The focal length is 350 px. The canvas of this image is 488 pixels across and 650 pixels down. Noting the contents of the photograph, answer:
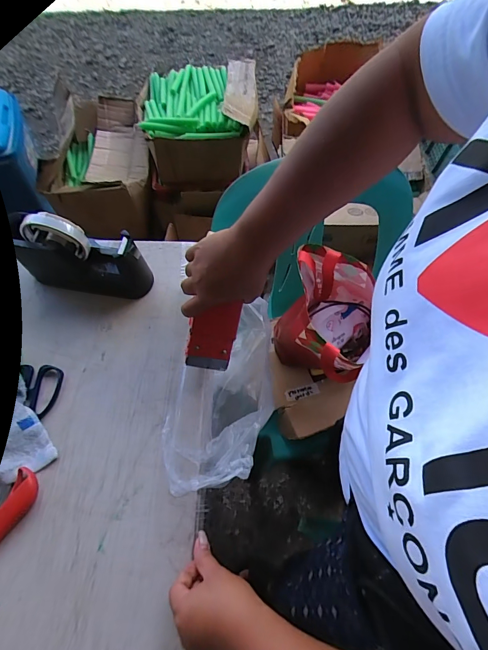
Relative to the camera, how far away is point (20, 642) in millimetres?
373

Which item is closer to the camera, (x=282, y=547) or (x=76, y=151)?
(x=282, y=547)

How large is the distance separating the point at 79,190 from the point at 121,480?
3.018 ft

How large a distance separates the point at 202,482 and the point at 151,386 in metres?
0.142

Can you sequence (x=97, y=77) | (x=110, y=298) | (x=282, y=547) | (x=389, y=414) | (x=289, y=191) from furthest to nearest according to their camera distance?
(x=97, y=77), (x=282, y=547), (x=110, y=298), (x=289, y=191), (x=389, y=414)

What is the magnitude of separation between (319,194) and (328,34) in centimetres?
251.6

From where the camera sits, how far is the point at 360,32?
2109mm

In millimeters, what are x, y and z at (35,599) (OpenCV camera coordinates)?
(-230, 303, 389)

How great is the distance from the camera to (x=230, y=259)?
36.5cm

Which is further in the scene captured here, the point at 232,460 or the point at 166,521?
the point at 232,460

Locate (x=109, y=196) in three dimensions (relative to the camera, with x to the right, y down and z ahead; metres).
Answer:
(-0.415, -0.395, 1.087)

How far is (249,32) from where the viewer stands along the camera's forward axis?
7.136 ft

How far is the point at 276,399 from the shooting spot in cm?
74.0

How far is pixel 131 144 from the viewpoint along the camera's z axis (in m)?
1.202

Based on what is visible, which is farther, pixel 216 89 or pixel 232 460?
pixel 216 89

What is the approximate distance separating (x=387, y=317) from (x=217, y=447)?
32.8 centimetres

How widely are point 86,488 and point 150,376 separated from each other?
0.510 feet

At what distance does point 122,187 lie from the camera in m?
1.061

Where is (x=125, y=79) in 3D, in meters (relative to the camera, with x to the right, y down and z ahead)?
(-0.662, -1.370, 1.967)

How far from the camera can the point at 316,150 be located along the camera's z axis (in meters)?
0.315

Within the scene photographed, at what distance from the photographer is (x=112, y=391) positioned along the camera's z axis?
1.589ft

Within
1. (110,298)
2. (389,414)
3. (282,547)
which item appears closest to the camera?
(389,414)

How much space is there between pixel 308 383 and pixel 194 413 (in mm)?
349
